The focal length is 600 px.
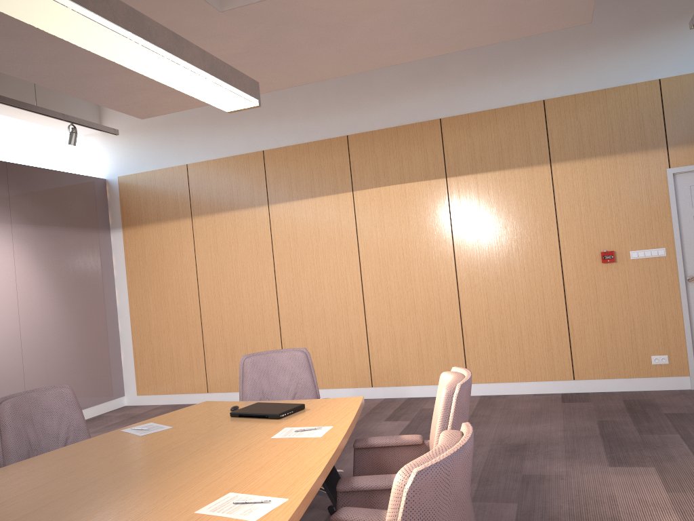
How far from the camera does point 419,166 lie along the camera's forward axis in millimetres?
6677

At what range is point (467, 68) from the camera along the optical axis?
6503mm

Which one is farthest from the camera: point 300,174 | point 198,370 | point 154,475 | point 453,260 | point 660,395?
point 198,370

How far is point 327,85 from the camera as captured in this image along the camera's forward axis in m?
7.04

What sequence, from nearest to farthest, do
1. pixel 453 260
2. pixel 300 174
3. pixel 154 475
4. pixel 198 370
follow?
pixel 154 475, pixel 453 260, pixel 300 174, pixel 198 370

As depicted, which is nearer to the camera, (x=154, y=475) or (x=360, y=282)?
(x=154, y=475)

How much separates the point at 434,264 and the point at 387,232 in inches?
25.7

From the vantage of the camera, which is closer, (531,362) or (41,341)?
(531,362)

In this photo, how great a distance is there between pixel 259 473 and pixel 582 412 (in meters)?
4.11

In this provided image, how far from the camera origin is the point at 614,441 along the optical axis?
4.47 metres

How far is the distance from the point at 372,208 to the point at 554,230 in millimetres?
1979

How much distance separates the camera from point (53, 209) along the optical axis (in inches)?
282

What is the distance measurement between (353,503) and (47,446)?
1.91 metres

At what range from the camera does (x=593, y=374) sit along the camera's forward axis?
610cm

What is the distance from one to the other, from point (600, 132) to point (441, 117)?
5.37 feet

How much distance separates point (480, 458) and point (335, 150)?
3.93 meters

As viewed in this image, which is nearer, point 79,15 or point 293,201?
point 79,15

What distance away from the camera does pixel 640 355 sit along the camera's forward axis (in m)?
5.96

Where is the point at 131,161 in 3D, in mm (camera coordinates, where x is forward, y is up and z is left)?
(7936, 1311, 2841)

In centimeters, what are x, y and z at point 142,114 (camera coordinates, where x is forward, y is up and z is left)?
(557, 135, 189)

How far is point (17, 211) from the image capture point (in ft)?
21.9

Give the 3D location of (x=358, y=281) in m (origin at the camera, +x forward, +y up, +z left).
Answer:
(6.91, -0.24, -0.14)

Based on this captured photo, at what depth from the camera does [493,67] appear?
21.1ft
